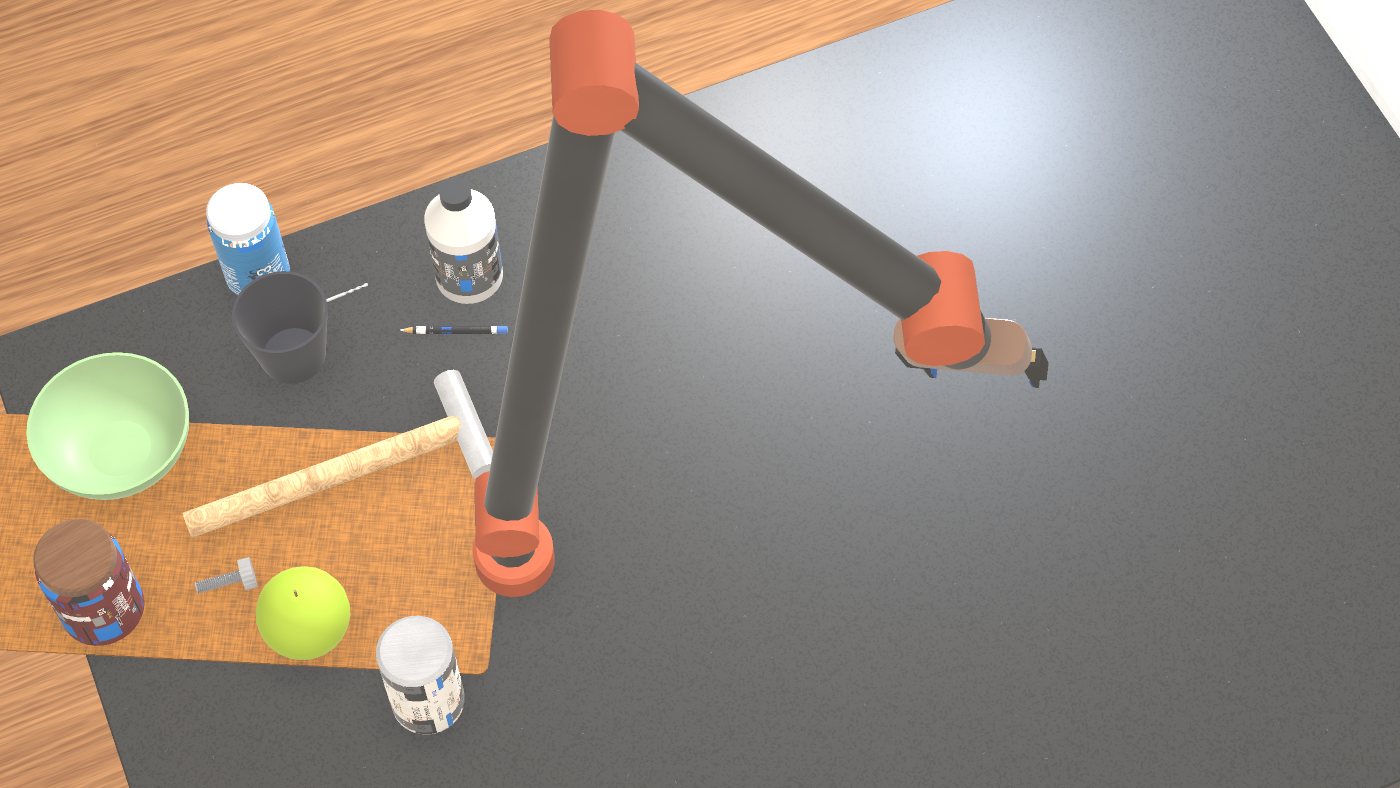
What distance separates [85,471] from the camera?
7.485 feet

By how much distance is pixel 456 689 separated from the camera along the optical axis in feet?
6.948

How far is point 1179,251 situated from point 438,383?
74.9cm

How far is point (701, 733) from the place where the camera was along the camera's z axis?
215.9cm

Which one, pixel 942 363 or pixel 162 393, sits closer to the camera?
pixel 942 363

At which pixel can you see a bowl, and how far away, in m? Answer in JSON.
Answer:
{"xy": [108, 425], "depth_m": 2.307}

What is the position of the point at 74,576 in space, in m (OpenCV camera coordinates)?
(-0.547, 0.160, 2.102)

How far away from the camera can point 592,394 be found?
2328 mm

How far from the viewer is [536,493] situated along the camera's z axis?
2.152 m

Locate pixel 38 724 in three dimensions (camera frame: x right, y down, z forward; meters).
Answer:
(-0.779, 0.389, 2.831)

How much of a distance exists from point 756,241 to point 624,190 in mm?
147

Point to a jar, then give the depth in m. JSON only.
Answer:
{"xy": [245, 235], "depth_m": 2.280}

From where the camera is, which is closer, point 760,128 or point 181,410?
point 181,410

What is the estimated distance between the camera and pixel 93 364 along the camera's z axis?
229.0 cm

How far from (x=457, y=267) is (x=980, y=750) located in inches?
26.65

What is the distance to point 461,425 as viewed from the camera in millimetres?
2281

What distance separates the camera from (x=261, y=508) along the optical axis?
2.249 m

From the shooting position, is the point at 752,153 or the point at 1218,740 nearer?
the point at 752,153

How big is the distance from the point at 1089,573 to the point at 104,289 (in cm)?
147.3
